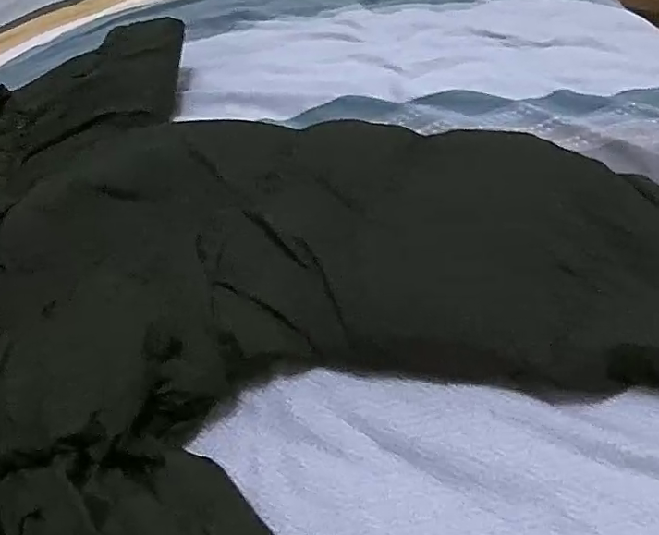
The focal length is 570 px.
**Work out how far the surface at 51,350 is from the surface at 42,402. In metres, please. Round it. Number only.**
0.03

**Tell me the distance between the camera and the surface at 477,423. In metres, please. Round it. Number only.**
0.26

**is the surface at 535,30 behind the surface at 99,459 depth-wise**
yes

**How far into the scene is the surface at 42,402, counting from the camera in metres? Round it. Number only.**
0.25

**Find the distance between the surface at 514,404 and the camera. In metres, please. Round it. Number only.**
0.26

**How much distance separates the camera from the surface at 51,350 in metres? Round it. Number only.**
0.27

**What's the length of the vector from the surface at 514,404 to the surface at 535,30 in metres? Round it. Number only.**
0.53

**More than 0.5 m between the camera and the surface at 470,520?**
no

